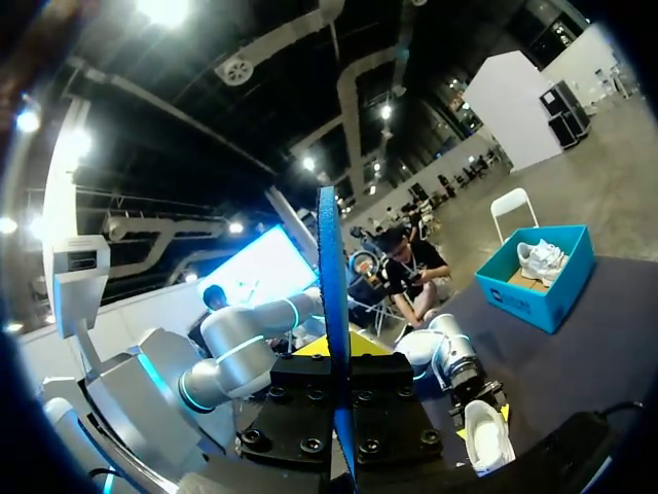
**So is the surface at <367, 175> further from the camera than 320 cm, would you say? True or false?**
true

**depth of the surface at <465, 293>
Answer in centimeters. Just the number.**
87.8

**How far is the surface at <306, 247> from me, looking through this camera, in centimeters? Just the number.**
583.4

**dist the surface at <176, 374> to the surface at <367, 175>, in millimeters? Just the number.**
7567

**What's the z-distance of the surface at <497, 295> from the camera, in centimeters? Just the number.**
58.5

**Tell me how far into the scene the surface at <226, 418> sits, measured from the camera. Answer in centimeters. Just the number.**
41.3

